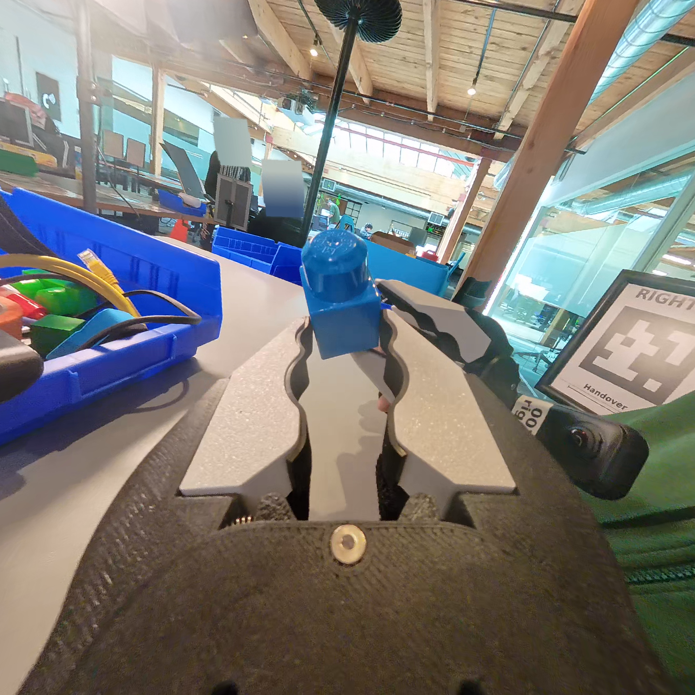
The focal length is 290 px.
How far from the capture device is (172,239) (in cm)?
76.8

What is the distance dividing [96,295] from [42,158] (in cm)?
217.6

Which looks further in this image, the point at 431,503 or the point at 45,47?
the point at 45,47

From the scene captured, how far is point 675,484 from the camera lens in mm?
202

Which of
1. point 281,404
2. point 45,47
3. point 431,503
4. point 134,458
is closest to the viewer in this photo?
point 431,503

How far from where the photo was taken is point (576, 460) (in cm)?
17.7

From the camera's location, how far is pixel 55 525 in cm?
14.2

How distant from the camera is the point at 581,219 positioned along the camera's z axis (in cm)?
386.9

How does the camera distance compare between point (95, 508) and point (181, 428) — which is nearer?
point (181, 428)

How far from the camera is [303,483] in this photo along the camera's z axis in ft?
0.675

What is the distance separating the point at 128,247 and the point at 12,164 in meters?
2.173

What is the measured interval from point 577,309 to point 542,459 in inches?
161.48

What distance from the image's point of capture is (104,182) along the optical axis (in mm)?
3853

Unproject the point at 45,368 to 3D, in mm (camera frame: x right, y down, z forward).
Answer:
(-166, 12, 161)

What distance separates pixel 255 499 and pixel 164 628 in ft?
0.080

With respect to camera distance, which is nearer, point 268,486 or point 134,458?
point 268,486

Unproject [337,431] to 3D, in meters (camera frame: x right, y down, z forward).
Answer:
(-0.009, 0.078, 0.271)

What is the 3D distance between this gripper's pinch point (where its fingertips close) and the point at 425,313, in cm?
5.0

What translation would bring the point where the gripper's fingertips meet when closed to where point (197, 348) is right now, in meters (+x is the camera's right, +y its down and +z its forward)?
(-0.167, 0.017, 0.172)

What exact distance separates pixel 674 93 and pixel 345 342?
4.641 meters

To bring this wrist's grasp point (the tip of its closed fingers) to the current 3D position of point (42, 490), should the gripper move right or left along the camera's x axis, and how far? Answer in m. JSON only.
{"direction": "left", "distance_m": 0.161}

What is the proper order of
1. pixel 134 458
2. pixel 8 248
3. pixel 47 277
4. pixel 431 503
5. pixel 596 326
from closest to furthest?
pixel 431 503 → pixel 134 458 → pixel 8 248 → pixel 47 277 → pixel 596 326

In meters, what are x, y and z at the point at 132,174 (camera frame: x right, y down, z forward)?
(-2.978, -2.392, 4.035)

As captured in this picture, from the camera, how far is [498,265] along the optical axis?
5.212 ft

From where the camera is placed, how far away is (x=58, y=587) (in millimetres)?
123

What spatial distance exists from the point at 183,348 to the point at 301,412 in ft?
0.733

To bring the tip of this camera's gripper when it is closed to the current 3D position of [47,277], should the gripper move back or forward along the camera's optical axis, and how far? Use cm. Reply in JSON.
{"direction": "forward", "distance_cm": 12.5}
